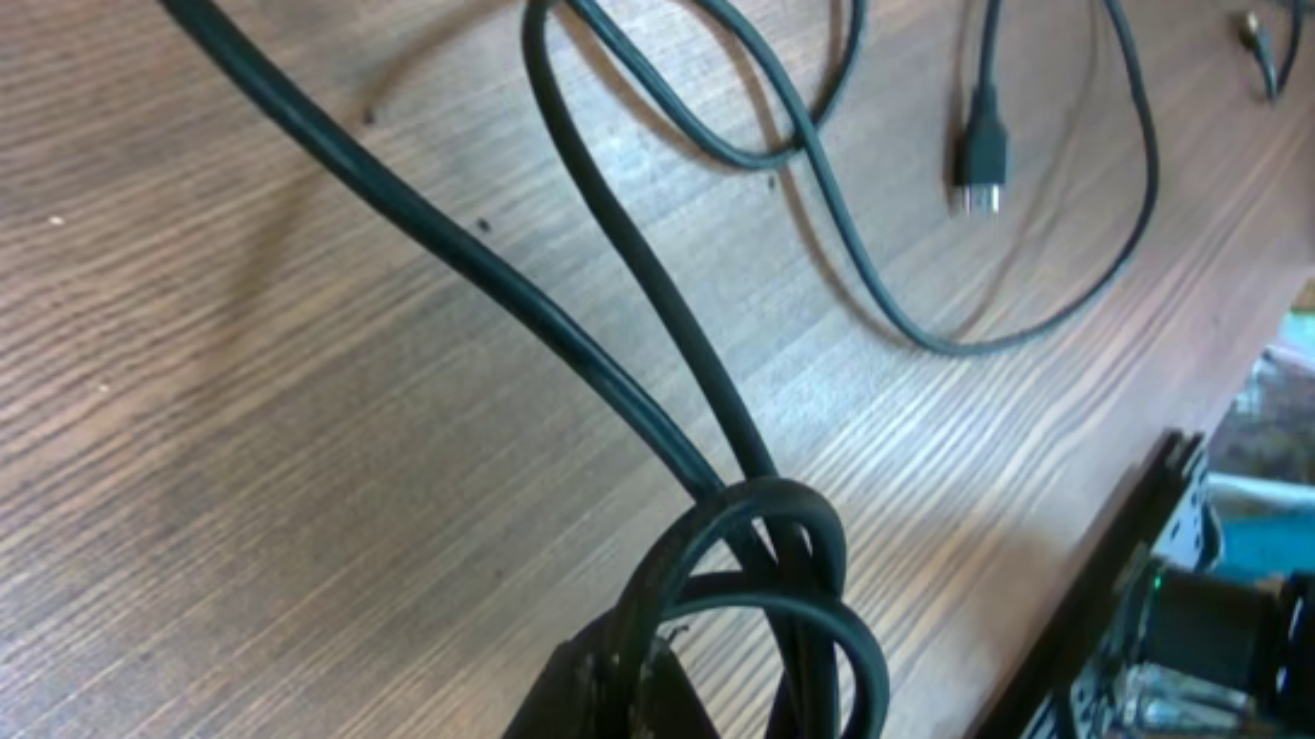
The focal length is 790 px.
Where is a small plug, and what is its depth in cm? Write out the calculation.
Pixel: (982, 153)
Endpoints: (980, 88), (980, 211)
Size in the image = 211 - 88 = 123 px
Physical size: about 5.1 cm
Depth = focal length * physical size / size in the image = 790 * 5.1 / 123 = 32.8 cm
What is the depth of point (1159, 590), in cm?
45.7
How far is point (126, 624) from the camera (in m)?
0.163
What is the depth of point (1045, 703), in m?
0.421
